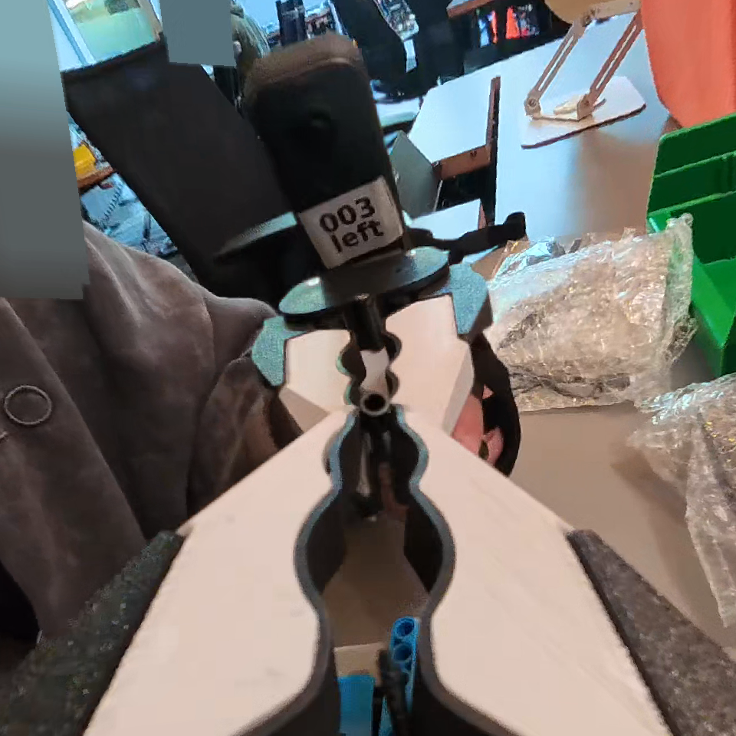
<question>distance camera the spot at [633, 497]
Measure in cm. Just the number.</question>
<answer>32.6</answer>
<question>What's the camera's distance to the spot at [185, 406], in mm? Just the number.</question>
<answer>398</answer>
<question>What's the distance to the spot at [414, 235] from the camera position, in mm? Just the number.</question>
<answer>728</answer>
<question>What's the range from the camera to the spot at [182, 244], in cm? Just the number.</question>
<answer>114.4</answer>
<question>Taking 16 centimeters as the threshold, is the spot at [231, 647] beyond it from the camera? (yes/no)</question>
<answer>No.</answer>
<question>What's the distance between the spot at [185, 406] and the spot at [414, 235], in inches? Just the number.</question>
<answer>16.0</answer>
